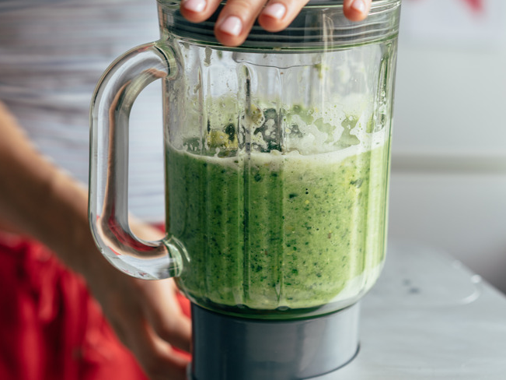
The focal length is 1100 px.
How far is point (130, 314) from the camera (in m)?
0.745
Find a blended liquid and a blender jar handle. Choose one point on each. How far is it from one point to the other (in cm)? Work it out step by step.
Blended liquid: pixel (277, 226), depth ≈ 63.6 cm
Blender jar handle: pixel (116, 164), depth ≈ 66.9 cm
Offset across the image ≈ 10.3 cm
Depth offset = 66.9 - 63.6 = 3.3 cm
Total distance = √(offset across the image² + depth offset²) = √(10.3² + 3.3²) = 10.8 cm
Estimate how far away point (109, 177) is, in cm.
66.9
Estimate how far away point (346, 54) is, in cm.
63.0
